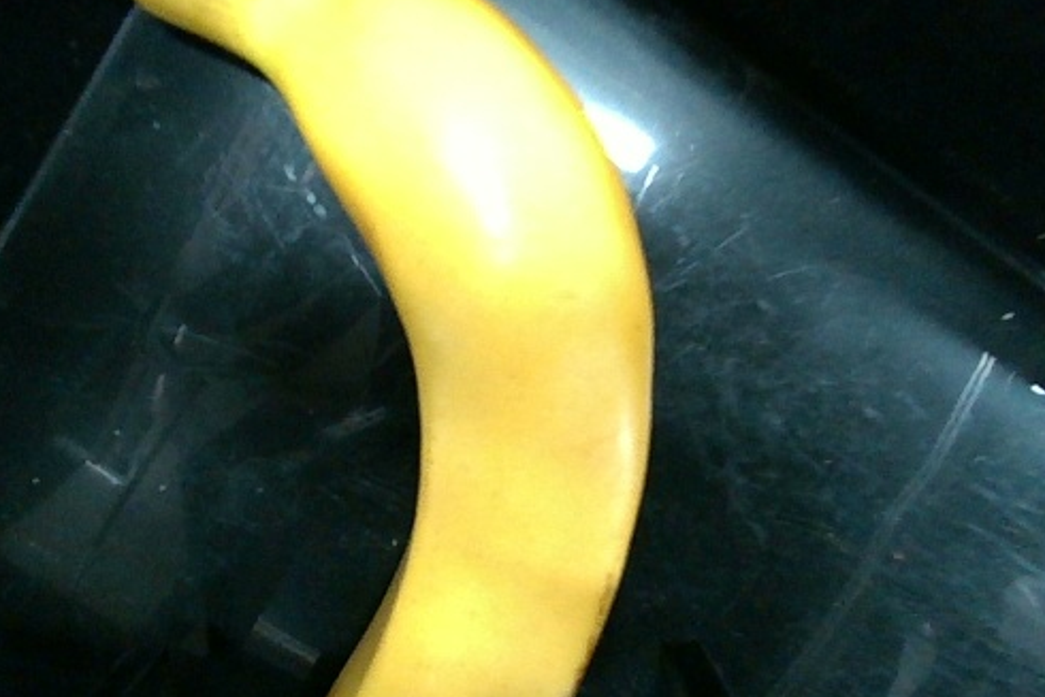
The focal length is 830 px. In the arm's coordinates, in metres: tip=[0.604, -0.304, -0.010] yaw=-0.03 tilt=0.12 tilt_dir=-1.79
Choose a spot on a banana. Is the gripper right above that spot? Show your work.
Banana: pixel (497, 425)
Going straight down, the gripper lands at: (421, 662)
Gap right in the picture ~ 0.016 m
Gap up in the picture ~ 0.062 m
Picture right, in the arm's axes = (cos(yaw), sin(yaw)) = (cos(-0.03), sin(-0.03)) = (1.000, -0.030)
Picture up, in the arm's axes = (-sin(yaw), cos(yaw)) = (0.030, 1.000)
Move = gap right * picture right + gap up * picture up = 0.016 * (1.000, -0.030) + 0.062 * (0.030, 1.000) = (0.018, 0.062) m
Goal = tip + move = (0.604, -0.304) + (0.018, 0.062) = (0.622, -0.242) m
Length of the move = sqrt(0.018**2 + 0.062**2) = 0.065 m
Lined up (within 0.02 m)? 0.065 >= 0.02, so no
